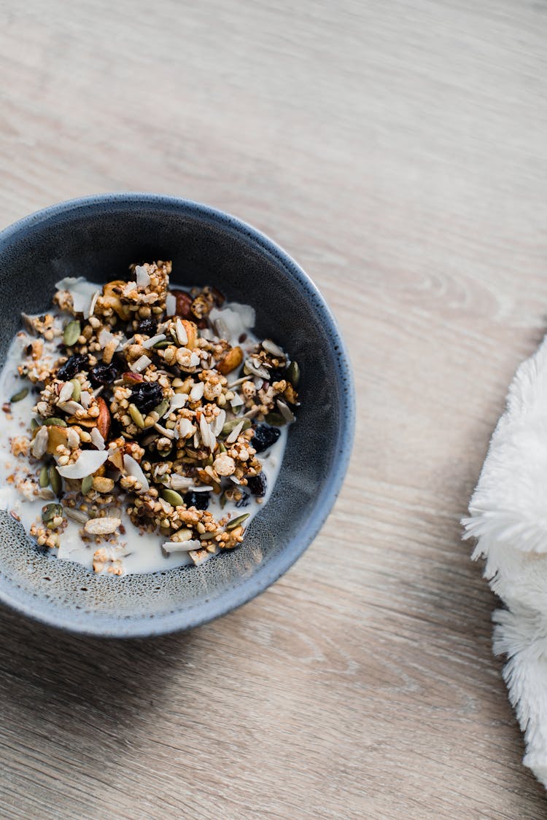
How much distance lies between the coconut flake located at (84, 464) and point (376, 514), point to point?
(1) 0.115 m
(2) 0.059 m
(1) 0.115 m
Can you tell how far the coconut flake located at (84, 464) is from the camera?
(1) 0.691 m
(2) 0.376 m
(2) 0.376 m
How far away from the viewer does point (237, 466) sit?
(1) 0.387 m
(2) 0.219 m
(1) 0.387 m
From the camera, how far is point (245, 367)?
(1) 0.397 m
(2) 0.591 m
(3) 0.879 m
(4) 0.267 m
(1) 0.397 m
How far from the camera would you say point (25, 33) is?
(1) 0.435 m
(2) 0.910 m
(1) 0.435 m
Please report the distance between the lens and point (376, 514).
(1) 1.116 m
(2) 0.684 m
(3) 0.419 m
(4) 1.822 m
(3) 0.419 m
